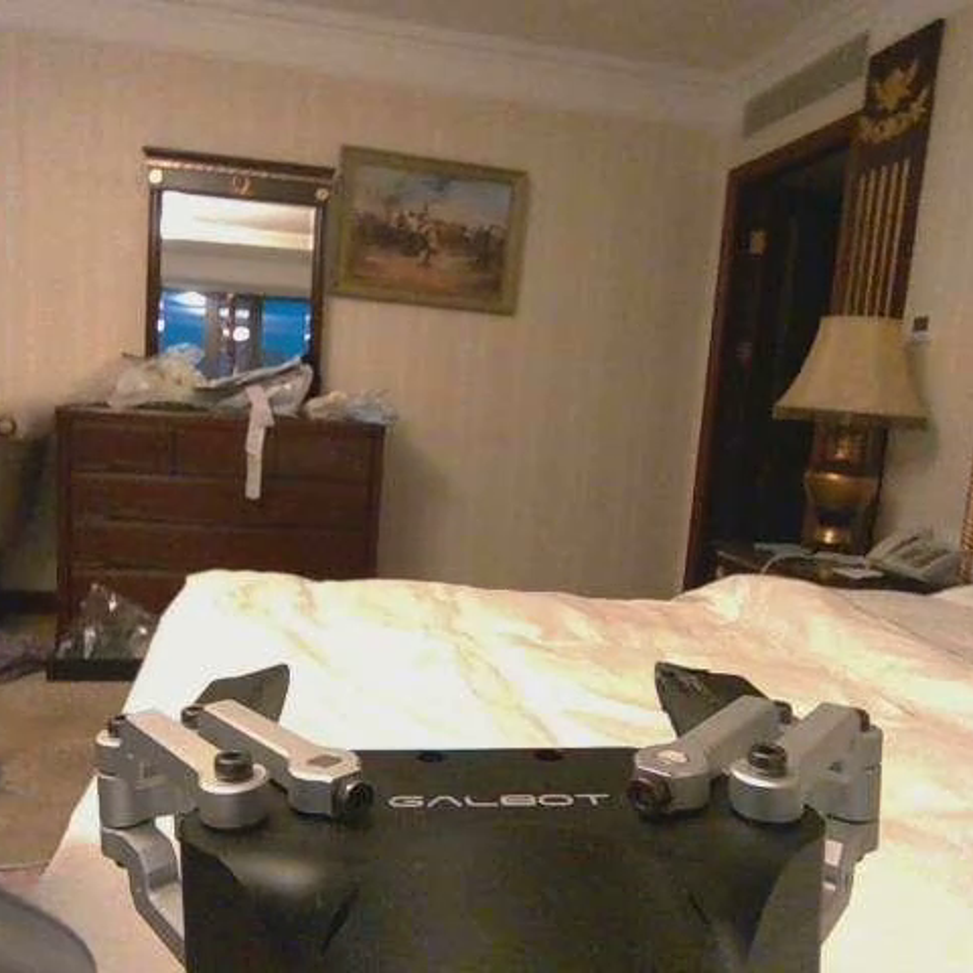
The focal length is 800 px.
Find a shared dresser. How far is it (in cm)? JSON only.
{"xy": [217, 495], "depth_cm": 296.4}
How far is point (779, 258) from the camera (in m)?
3.535
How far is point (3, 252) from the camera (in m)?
3.177
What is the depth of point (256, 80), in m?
3.267
